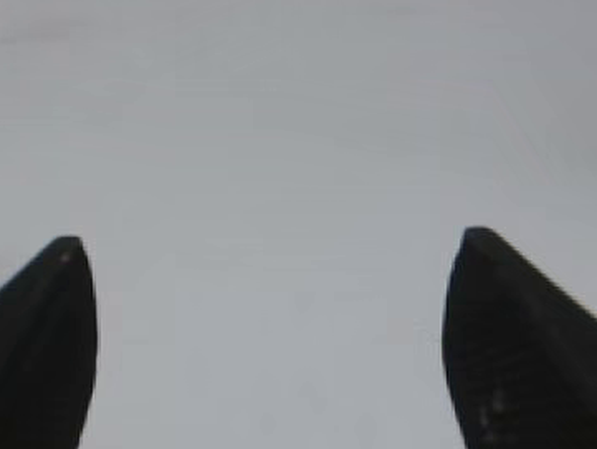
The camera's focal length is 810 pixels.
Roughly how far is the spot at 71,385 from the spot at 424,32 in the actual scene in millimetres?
362 mm
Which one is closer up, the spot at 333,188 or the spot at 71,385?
the spot at 71,385
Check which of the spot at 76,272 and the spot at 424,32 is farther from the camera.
the spot at 424,32
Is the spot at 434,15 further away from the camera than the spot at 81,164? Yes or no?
yes
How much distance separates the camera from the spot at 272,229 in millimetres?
364 mm
